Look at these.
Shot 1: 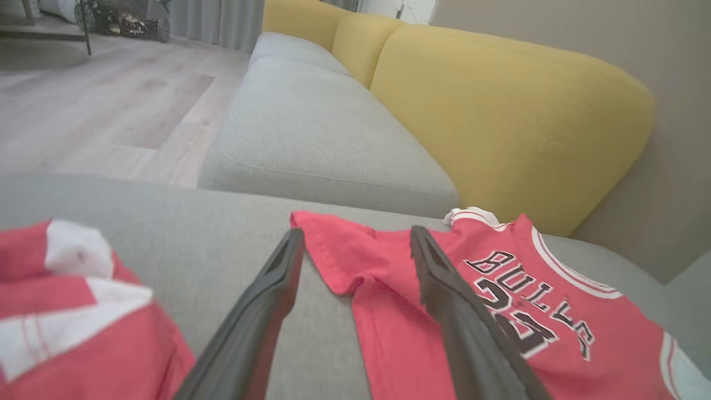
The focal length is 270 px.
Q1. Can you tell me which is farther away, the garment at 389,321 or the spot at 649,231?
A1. the spot at 649,231

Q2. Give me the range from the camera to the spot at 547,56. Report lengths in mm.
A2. 569 mm

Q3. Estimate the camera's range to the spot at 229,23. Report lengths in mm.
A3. 2858 mm

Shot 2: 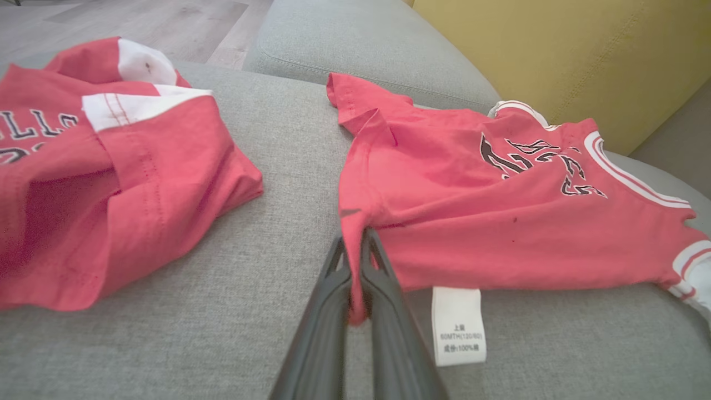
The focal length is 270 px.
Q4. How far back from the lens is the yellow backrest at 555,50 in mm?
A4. 535 mm

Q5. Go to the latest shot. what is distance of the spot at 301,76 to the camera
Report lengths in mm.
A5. 471 mm

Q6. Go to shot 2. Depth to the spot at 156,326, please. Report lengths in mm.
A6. 116 mm

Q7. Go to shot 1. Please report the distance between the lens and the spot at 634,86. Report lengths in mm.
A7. 505 mm

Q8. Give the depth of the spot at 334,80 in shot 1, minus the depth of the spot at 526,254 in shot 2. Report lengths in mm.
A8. 932 mm

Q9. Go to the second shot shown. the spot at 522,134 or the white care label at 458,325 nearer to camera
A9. the white care label at 458,325

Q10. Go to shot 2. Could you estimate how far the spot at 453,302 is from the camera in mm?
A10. 130 mm

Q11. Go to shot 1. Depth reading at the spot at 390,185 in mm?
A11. 558 mm

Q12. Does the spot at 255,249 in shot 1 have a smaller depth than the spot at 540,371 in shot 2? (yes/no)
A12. no

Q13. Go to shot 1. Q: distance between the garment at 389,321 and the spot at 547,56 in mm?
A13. 674 mm

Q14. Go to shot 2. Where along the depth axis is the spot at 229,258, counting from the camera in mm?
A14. 143 mm

